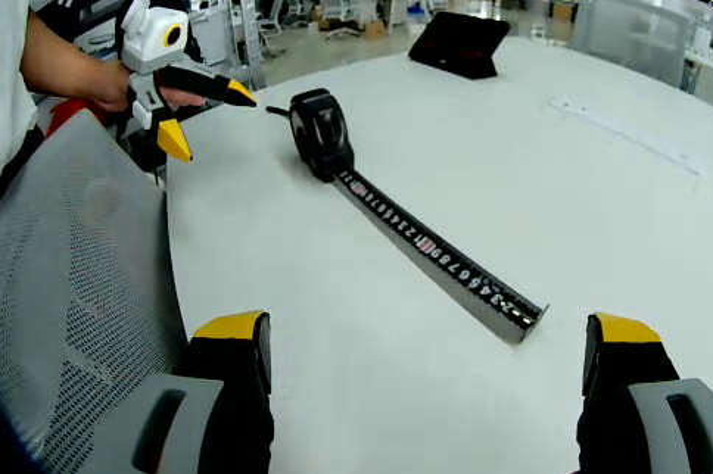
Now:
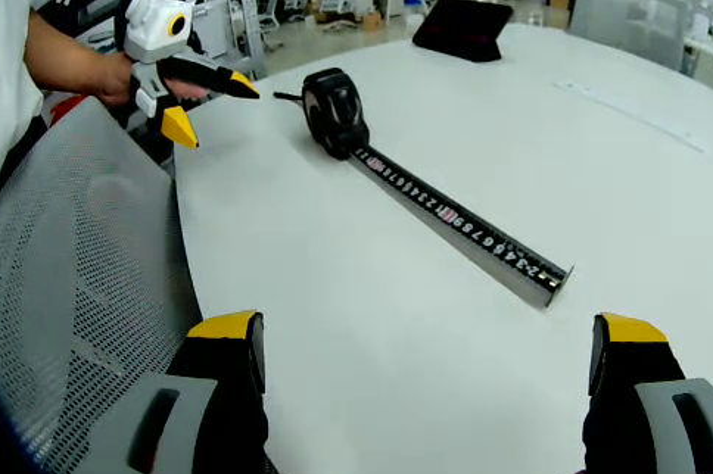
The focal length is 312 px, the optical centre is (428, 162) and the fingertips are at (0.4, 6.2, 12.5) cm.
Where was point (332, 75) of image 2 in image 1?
[317, 97]
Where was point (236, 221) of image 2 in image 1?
[222, 240]
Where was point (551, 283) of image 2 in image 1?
[525, 320]
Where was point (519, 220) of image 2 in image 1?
[497, 251]
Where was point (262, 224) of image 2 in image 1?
[246, 244]
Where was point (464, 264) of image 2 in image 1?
[440, 295]
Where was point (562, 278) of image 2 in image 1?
[536, 316]
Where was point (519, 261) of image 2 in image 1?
[494, 296]
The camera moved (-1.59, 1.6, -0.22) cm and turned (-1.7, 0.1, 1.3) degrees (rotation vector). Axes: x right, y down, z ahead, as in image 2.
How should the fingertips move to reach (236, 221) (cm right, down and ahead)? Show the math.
In image 1: (222, 240)
Lens distortion: too large to triangulate
Estimated depth: about 24.0 cm
Right of the camera: about -17.4 cm
Down from the camera: about 5.3 cm
From the fingertips = (right, down, depth) - fingertips = (-17.4, 5.3, 24.0) - (0.4, 6.2, 12.5) = (-17.8, -0.9, 11.5) cm
Between the fingers? no
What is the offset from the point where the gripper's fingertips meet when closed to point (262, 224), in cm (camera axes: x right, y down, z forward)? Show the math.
In image 1: (246, 244)
Lens distortion: too large to triangulate
Estimated depth: about 23.9 cm
Right of the camera: about -14.3 cm
Down from the camera: about 5.4 cm
From the fingertips = (right, down, depth) - fingertips = (-14.3, 5.4, 23.9) - (0.4, 6.2, 12.5) = (-14.7, -0.8, 11.4) cm
Between the fingers? no
